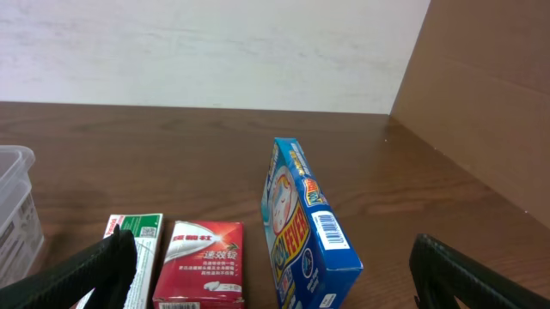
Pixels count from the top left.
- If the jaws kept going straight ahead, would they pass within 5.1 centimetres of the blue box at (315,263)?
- Nope
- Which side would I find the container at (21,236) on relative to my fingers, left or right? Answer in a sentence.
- To bring the tool in line with the container at (21,236), nudge it left.
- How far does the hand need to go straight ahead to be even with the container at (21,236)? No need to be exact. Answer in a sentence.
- The approach depth from the fingertips to the container at (21,236) is about 11 centimetres.
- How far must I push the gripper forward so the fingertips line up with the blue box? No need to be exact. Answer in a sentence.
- Projected onto the approach axis, the distance from the fingertips to the blue box comes to 7 centimetres.
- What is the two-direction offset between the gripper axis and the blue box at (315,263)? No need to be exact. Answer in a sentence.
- The alignment correction needed for the blue box at (315,263) in the end effector's frame is 3 centimetres right and 8 centimetres down.
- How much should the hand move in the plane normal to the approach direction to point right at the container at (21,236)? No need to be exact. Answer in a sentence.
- To line the gripper up with the container at (21,236) in its own frame, it should move 21 centimetres left and 9 centimetres down.
